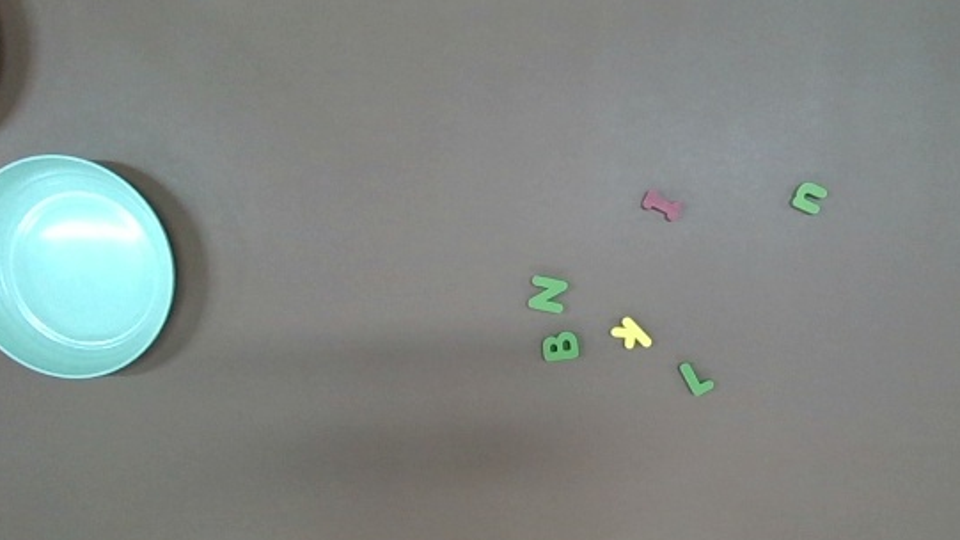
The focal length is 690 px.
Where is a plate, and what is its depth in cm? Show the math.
Position in the image: (82, 263)
Edges: (82, 160), (82, 377)
Apparent size = 377 - 160 = 217 px
Actual size ~ 18.7 cm
Depth = focal length * actual size / apparent size = 690 * 18.7 / 217 = 59.5 cm
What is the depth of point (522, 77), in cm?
56.2
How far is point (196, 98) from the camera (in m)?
0.577
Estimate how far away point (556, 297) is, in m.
0.591
